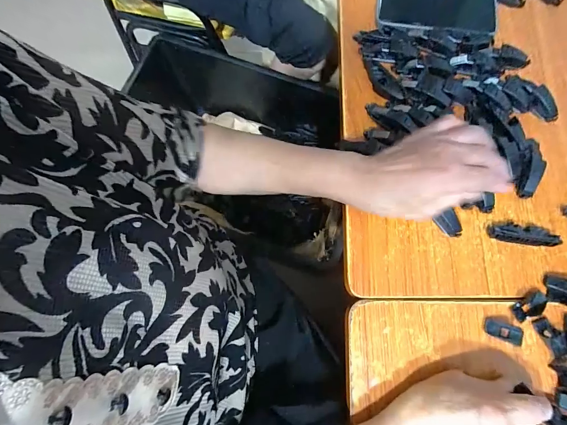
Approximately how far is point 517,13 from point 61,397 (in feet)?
2.114

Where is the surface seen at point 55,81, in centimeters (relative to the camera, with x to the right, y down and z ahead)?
(-13.9, -8.0, 20.6)

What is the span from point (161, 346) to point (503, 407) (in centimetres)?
28.0

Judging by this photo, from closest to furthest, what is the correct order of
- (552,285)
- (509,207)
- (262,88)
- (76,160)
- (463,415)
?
(76,160)
(463,415)
(552,285)
(509,207)
(262,88)

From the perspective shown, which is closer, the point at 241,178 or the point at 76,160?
the point at 76,160

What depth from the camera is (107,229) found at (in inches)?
8.41

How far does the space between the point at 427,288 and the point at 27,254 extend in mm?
337

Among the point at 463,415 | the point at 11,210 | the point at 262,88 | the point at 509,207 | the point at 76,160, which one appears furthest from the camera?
the point at 262,88

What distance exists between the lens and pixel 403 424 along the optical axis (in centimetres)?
26.3

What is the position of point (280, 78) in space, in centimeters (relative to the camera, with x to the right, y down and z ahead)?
(-0.1, -32.3, 75.8)

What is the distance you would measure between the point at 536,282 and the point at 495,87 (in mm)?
243

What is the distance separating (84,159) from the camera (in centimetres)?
21.0

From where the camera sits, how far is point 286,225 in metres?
0.813

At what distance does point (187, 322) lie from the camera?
0.250m

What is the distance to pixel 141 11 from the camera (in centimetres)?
81.4

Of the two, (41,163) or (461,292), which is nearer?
(41,163)

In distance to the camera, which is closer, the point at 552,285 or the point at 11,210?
the point at 11,210

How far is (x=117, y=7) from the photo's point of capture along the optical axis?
2.583ft

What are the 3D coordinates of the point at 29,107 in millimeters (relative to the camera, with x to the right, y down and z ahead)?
(-136, -56, 182)

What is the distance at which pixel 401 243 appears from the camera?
343mm

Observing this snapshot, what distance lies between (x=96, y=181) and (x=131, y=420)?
16.0 cm

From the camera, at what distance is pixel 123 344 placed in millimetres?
207

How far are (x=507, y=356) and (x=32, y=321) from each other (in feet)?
1.308
